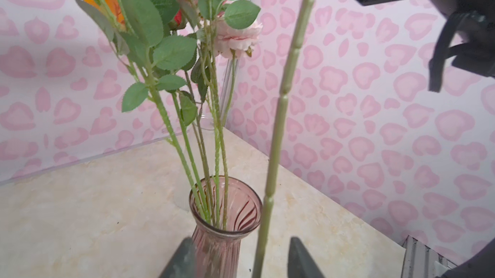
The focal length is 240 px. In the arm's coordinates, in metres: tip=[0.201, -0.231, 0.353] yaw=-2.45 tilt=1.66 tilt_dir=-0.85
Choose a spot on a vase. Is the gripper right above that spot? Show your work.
Vase: pixel (216, 242)
Going straight down, the gripper lands: below the image
Error right in the image ≈ 0.013 m
Error up in the image ≈ 0.153 m
Image right, in the arm's axes = (cos(yaw), sin(yaw)) = (cos(-2.45), sin(-2.45)) = (-0.770, -0.638)
Image up, in the arm's axes = (-sin(yaw), cos(yaw)) = (0.638, -0.770)
Move = error right × image right + error up × image up = 0.013 × (-0.770, -0.638) + 0.153 × (0.638, -0.770) = (0.088, -0.126) m
Goal = tip + move = (0.201, -0.231) + (0.088, -0.126) = (0.289, -0.357) m
Distance to move = √(0.088² + (-0.126)²) = 0.154 m
Lined up (within 0.02 m)? 0.154 ≥ 0.02, so no
